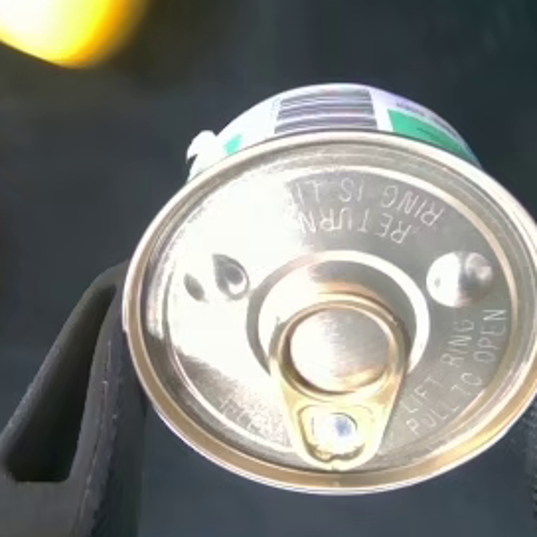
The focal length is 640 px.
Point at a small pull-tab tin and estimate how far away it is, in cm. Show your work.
Position in the image: (336, 383)
Opposite edges: (269, 358), (396, 400)
Size in the image = sqrt((396 - 269)^2 + (400 - 358)^2) = 134 px
Physical size: about 2.2 cm
Depth = focal length * physical size / size in the image = 640 * 2.2 / 134 = 10.5 cm
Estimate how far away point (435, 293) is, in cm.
10.4
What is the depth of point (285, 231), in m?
0.101
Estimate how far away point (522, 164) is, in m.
0.159
